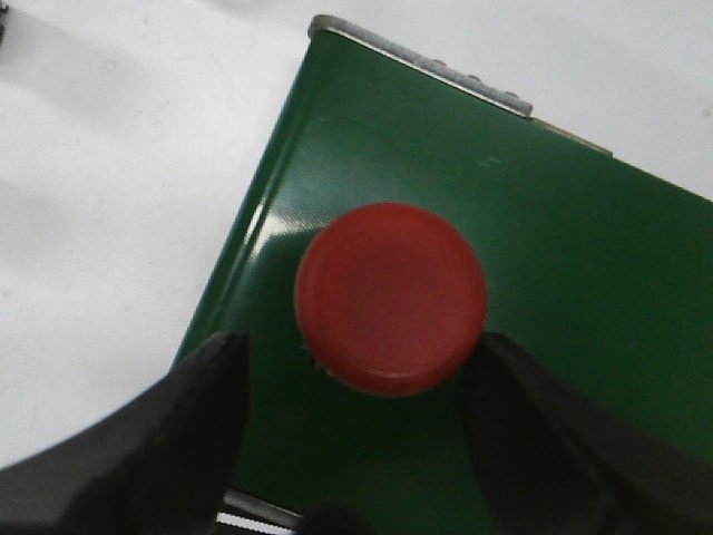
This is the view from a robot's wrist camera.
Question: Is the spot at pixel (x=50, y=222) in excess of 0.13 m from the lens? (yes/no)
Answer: yes

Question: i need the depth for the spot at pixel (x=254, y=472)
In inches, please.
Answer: 7.0 in

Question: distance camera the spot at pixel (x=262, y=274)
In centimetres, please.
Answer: 18.1 cm

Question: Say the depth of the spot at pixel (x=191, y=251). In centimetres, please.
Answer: 24.8 cm

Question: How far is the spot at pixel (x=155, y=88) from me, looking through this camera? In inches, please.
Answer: 9.8 in

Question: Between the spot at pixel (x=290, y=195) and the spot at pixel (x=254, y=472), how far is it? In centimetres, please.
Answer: 9.1 cm

